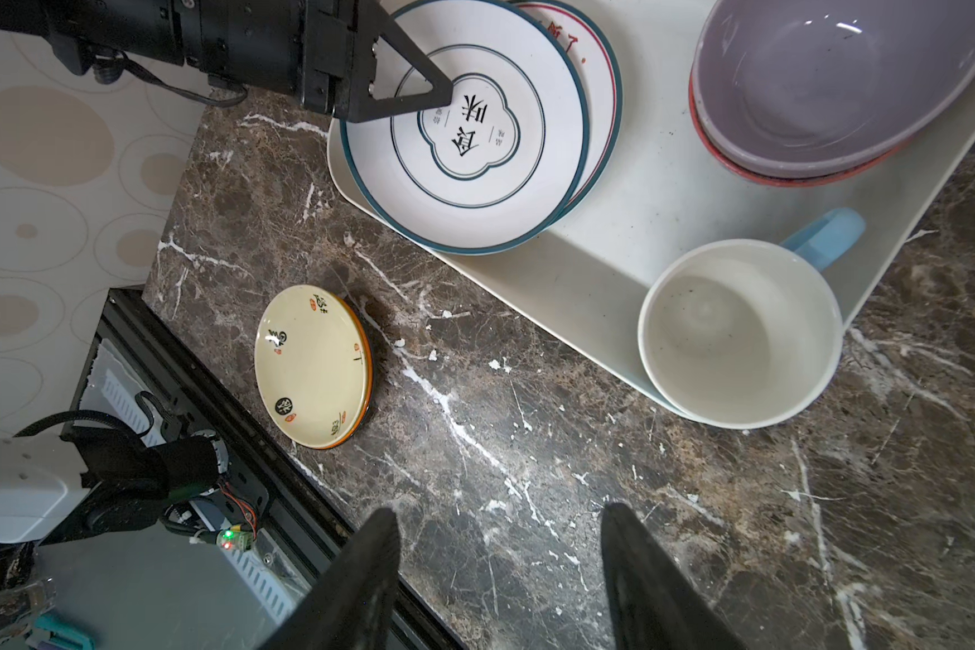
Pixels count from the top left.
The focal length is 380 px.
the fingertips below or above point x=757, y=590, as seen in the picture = Above.
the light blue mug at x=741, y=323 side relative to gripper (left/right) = Right.
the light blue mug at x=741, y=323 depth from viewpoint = 0.25 metres.
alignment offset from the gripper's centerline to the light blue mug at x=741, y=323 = Right: 0.17 metres, down: 0.03 metres.
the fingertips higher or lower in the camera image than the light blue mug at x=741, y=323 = Lower.
